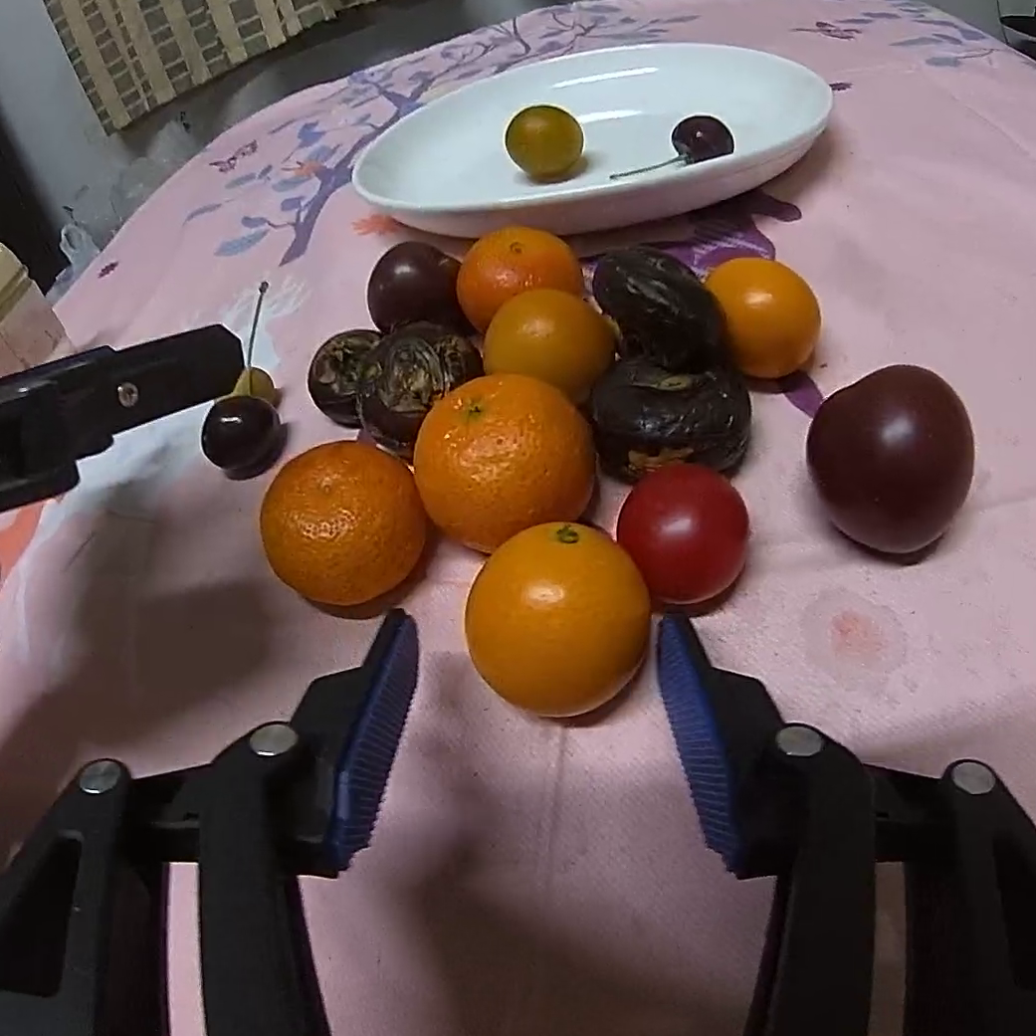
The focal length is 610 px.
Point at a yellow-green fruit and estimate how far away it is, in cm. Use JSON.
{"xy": [543, 139], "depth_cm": 26.1}
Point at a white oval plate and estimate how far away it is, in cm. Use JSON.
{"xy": [435, 180], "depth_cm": 32.2}
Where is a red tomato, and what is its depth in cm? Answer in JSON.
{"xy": [683, 533], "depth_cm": 12.1}
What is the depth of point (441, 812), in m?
0.115
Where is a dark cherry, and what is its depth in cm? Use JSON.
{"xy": [702, 139], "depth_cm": 23.8}
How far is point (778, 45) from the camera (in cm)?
39.0
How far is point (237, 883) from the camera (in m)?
0.049
